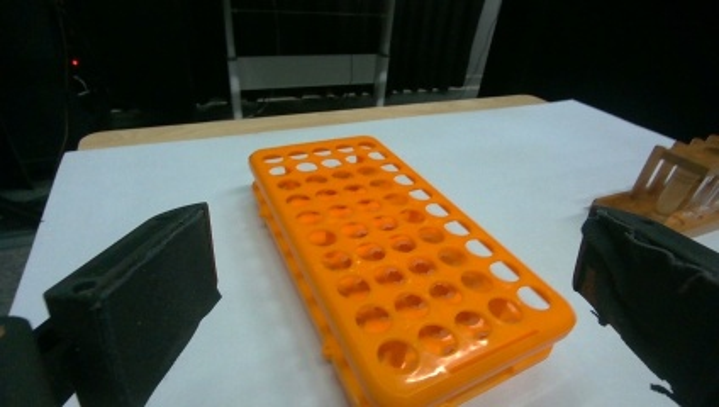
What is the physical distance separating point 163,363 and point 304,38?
2.159m

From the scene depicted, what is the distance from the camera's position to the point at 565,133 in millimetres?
557

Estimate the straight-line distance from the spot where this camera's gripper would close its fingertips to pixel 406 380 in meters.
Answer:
0.082

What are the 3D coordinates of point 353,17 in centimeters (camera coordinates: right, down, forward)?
(-3.5, -105.0, 206.5)

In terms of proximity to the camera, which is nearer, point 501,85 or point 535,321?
point 535,321

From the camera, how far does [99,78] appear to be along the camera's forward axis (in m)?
1.729

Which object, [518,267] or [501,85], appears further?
[501,85]

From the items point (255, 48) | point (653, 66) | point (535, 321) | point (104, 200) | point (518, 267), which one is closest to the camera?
point (535, 321)

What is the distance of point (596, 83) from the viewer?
117.5cm

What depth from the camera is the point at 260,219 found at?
321mm

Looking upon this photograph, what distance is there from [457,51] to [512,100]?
2.123 meters

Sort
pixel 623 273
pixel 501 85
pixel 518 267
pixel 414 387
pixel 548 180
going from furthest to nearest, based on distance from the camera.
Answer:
pixel 501 85
pixel 548 180
pixel 518 267
pixel 414 387
pixel 623 273

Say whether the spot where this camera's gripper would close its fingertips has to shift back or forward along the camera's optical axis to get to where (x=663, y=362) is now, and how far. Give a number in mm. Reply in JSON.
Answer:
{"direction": "back", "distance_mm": 47}

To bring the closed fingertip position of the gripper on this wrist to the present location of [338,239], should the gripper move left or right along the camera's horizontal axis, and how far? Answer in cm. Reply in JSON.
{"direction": "left", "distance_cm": 2.3}

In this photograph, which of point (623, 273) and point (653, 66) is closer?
point (623, 273)

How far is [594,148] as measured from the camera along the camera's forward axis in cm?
51.7

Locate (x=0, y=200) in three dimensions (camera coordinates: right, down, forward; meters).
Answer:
(-1.101, -0.010, 1.122)

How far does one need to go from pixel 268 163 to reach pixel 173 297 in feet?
0.791

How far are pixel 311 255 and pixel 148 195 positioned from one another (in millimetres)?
205

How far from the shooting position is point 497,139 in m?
0.514

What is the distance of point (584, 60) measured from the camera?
1.201 metres

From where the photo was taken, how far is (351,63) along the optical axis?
1.909 m

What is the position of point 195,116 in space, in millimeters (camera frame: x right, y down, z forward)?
(-744, -400, 1665)

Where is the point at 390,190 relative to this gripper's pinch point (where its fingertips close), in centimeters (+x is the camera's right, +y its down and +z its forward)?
(1.5, -1.8, 17.3)

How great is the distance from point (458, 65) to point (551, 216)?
260.5 cm

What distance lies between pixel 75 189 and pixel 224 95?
1.991m

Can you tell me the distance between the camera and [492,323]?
18.7 cm
